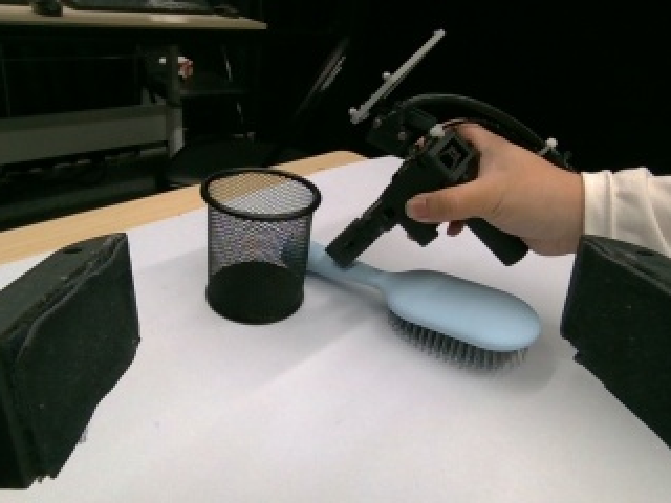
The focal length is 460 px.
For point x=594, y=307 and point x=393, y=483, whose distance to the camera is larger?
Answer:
point x=393, y=483
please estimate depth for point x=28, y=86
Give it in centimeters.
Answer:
approx. 176.0 cm
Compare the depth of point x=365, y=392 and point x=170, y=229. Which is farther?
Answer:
point x=170, y=229
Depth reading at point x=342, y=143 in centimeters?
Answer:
approx. 167.4 cm
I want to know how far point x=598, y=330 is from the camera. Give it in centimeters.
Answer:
approx. 8.8 cm
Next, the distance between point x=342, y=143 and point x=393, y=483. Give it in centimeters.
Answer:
approx. 151.1 cm
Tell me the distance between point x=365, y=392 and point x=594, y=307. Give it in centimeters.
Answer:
approx. 24.4 cm
